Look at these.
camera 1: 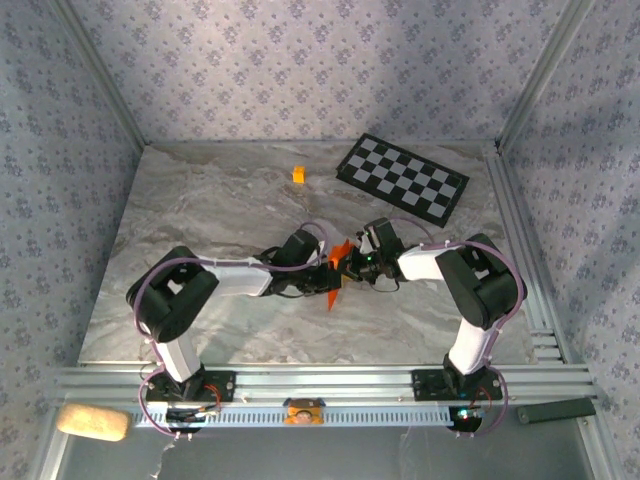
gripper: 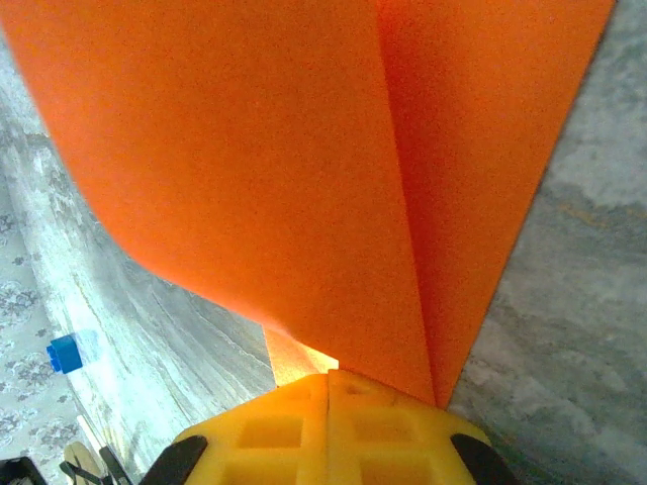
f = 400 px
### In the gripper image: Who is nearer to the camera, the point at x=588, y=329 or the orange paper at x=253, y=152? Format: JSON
{"result": "point at x=588, y=329"}

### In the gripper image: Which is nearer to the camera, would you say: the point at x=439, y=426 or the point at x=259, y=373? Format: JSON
{"result": "point at x=439, y=426"}

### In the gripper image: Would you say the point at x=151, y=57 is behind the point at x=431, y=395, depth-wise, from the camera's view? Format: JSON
{"result": true}

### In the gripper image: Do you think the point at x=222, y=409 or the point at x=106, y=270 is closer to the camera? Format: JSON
{"result": "point at x=222, y=409"}

